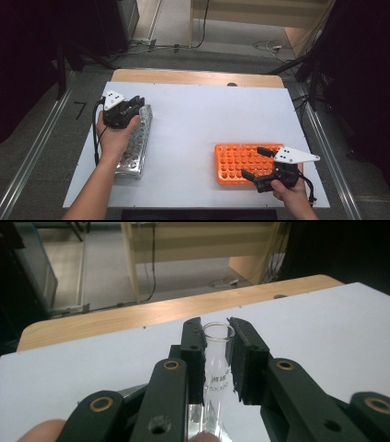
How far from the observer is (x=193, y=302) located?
459mm

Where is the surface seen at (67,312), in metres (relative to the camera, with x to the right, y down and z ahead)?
(-0.961, -0.143, 1.499)

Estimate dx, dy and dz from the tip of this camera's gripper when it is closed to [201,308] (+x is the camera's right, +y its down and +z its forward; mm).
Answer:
(4, -54, 328)

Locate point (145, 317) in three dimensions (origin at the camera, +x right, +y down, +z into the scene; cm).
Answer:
(-9.9, -3.1, 40.5)

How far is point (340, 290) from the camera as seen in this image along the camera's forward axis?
1.655 ft

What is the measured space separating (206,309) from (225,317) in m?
0.07

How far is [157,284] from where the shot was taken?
6.258ft

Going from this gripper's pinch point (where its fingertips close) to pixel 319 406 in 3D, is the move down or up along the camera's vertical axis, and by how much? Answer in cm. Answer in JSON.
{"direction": "down", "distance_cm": 1.8}

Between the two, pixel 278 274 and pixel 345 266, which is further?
pixel 278 274

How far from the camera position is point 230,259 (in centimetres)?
233.5

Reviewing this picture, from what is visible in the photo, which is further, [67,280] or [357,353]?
[67,280]

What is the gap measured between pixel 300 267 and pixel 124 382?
1479mm

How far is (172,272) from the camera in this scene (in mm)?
2137

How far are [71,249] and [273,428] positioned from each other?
3.21 m

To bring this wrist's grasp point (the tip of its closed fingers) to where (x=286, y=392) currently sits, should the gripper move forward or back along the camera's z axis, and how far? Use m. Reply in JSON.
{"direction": "back", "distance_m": 0.053}

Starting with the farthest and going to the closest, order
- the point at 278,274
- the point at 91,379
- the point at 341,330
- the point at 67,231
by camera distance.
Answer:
the point at 67,231
the point at 278,274
the point at 341,330
the point at 91,379

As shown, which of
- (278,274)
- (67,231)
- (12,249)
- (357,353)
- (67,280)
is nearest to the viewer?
(357,353)

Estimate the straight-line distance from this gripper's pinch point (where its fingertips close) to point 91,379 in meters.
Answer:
0.22

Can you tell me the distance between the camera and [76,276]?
198.9cm

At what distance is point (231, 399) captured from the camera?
0.818ft

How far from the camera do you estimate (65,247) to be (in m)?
2.62

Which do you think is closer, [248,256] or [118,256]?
[248,256]

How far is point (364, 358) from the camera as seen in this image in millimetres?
322

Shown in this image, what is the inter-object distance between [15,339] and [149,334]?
1277 mm

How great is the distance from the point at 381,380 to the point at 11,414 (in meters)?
0.48

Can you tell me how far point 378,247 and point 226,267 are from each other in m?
1.48

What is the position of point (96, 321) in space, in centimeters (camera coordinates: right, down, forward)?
(-19.2, -2.1, 38.6)
